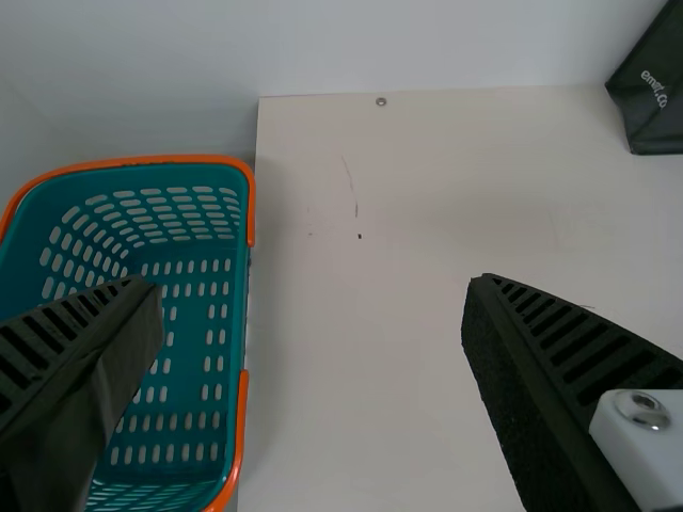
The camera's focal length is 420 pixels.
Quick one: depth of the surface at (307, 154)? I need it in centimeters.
54.1
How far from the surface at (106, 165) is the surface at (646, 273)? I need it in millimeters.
635
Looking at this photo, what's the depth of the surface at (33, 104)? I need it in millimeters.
580
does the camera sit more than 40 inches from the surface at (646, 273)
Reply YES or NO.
NO.
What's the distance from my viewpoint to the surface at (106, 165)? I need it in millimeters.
485
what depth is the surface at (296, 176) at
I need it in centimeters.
52.8
